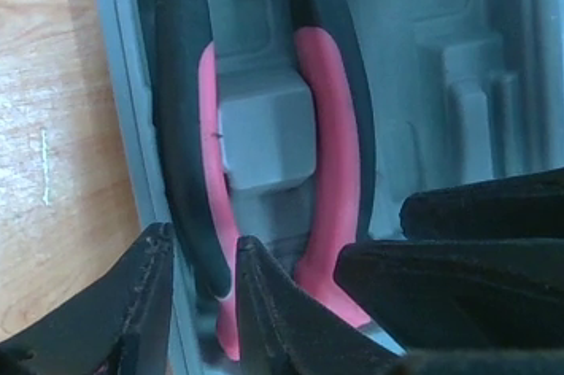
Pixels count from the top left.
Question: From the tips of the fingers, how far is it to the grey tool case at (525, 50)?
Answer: 0.108 metres.

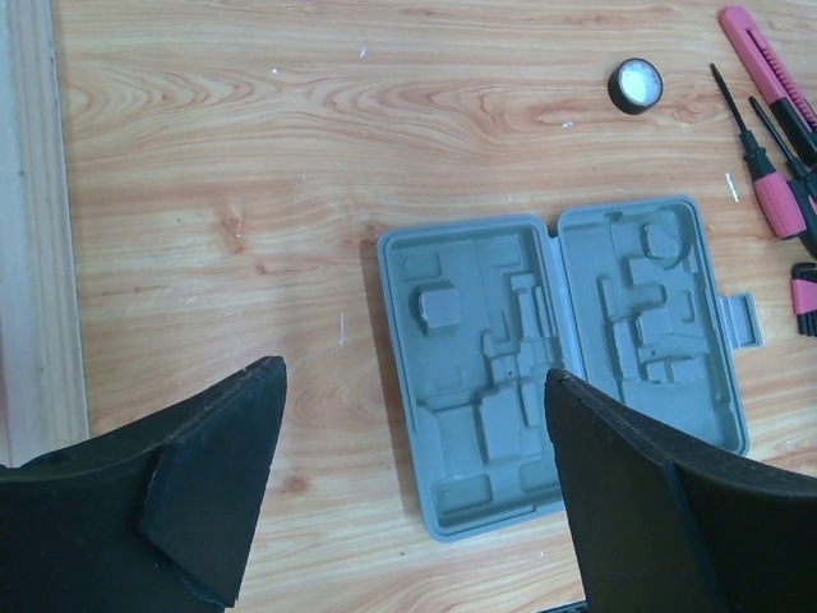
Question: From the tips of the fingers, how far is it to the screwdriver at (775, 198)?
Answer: 0.408 metres.

